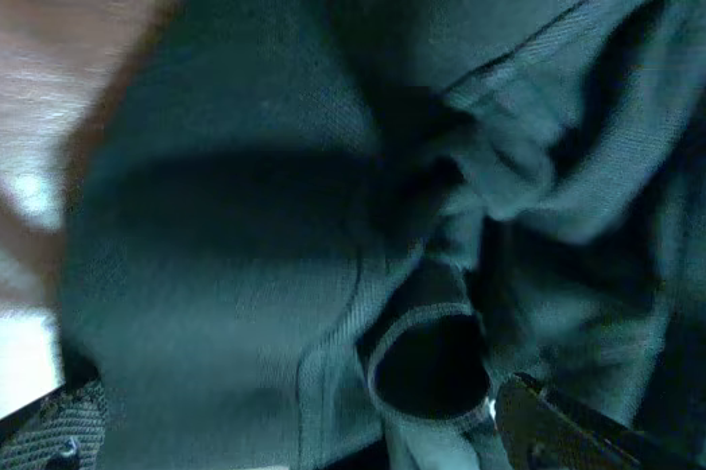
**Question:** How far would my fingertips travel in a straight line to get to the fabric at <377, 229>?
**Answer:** Measured at the fingertips, my distance to the fabric at <377, 229> is 4.4cm.

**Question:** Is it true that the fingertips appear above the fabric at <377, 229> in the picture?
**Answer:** No.

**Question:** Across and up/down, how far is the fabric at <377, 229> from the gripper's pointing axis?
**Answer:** The sideways and vertical offset from the gripper's axis to the fabric at <377, 229> is 2.0cm right and 2.7cm up.

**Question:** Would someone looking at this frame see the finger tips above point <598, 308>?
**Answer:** No.

